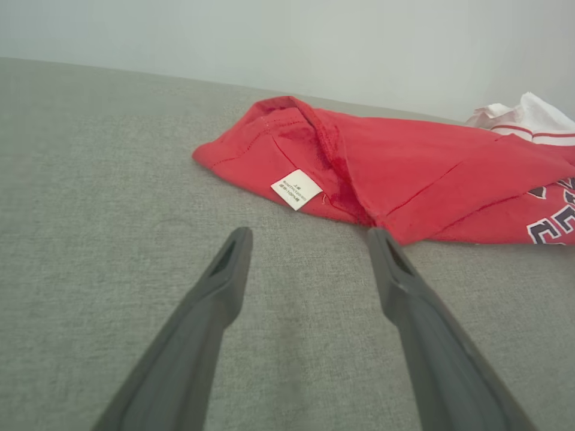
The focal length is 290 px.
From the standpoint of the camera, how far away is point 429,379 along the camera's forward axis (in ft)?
0.192

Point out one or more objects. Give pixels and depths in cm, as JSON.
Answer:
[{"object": "garment", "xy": [426, 174], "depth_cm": 23.0}]

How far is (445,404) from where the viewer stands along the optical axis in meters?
0.052

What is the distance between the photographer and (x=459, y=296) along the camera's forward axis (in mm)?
199

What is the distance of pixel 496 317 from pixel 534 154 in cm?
16.6

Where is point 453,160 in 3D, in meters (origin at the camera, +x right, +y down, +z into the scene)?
(0.140, -0.047, 0.238)

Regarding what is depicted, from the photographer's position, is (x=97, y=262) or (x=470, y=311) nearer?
(x=97, y=262)

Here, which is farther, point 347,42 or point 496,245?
point 347,42

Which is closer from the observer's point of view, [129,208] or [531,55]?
[129,208]

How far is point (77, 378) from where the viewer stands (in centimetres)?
12.5

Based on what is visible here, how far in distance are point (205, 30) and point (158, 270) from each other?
471 millimetres

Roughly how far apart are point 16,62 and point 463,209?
0.453 m

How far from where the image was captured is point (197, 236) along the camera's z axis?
7.22 inches

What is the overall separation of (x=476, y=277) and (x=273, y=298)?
16.3 cm

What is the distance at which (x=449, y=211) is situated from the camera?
219 mm

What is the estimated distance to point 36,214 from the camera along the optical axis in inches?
6.79

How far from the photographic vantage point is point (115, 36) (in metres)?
0.468

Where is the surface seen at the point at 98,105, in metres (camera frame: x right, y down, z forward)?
(-0.168, -0.098, 0.264)
